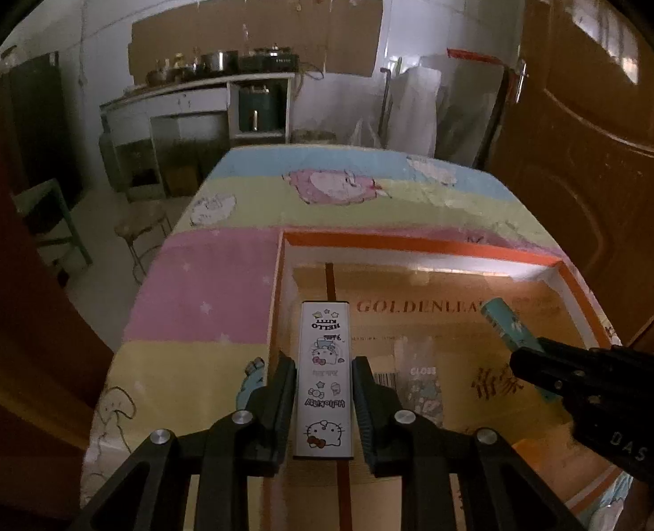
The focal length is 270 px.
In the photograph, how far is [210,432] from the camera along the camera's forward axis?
2.52 inches

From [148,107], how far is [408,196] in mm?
1597

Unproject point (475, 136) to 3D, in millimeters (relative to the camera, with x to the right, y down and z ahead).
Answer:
(690, -624, 1046)

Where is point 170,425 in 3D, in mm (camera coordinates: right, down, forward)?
(-89, 87, 115)

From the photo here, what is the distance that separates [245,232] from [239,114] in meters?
1.449

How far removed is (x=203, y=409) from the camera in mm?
127

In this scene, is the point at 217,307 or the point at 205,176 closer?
the point at 217,307

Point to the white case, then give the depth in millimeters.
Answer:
[325,379], 110 millimeters

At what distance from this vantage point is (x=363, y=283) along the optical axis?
0.209 meters

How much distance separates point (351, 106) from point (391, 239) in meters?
1.831

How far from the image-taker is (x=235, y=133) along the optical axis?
4.577 ft

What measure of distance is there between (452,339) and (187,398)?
0.178 meters

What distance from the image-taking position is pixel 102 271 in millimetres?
1041

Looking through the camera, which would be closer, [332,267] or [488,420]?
[488,420]

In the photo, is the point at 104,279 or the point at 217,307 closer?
the point at 217,307

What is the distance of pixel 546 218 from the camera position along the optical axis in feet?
2.000

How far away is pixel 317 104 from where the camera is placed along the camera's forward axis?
5.384 ft

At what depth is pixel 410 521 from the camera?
3.8cm
